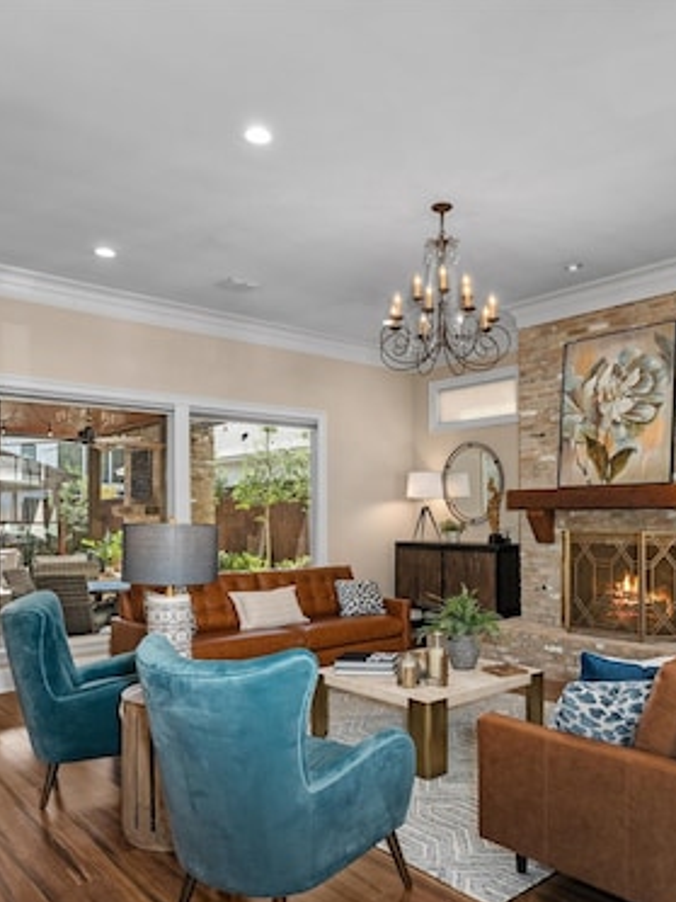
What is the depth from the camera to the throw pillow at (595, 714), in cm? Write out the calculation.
Edge pixels: (551, 712), (643, 712)
Actual size across the line of sight ≈ 31.1 cm
Apparent size = 643 − 551 = 92 px
Focal length ≈ 710 px
Distance = focal length × actual size ÷ apparent size = 710 × 31.1 ÷ 92 = 240.0 cm
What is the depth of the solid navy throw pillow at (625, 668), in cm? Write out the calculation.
Edge pixels: (579, 665), (657, 674)
Actual size across the line of sight ≈ 28.9 cm
Apparent size = √((657 − 579)² + (674 − 665)²) = 79 px
Distance = focal length × actual size ÷ apparent size = 710 × 28.9 ÷ 79 = 259.7 cm
